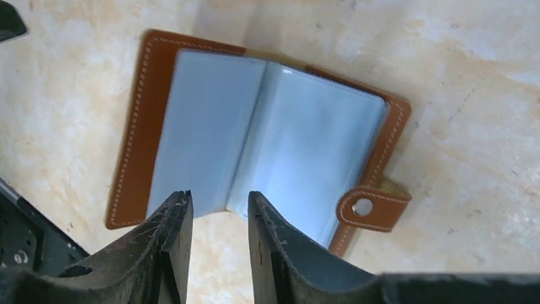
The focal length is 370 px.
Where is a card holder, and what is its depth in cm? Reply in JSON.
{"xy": [165, 159], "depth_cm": 18.5}
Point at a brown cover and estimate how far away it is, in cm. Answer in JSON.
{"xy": [162, 43], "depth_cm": 15.5}
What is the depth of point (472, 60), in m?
0.164
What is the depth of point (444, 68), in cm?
17.0
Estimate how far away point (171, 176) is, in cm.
19.3
